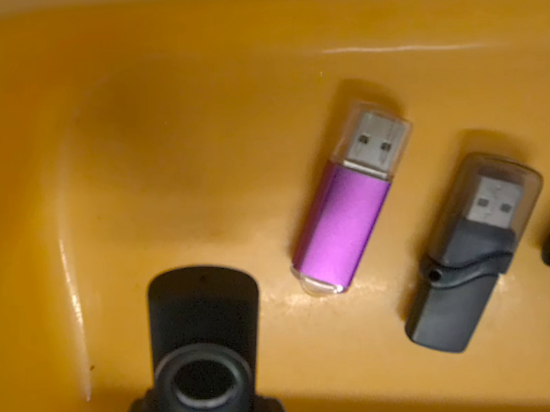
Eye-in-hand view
quick q: the spot at pixel column 446, row 41 under 70 millimetres from the cam? True or false? false
Guess how far the spot at pixel column 325, row 239 is from the lens. I need it in millimeters. Reply in plain English. That's 131 millimetres.
What's the range from the camera to the spot at pixel column 519, row 172 in millimeters? Reply in plain English. 129 millimetres.
Please verify whether the lens is less than 110 millimetres from the spot at pixel column 79, row 237. True or false? false
What's the range from the camera to the spot at pixel column 447, row 340 in millimeters? Reply in plain English. I'd estimate 145 millimetres.
How far away does the spot at pixel column 142, row 193 sit from the point where this was shot in millimeters? Reply in plain English. Close to 132 millimetres.
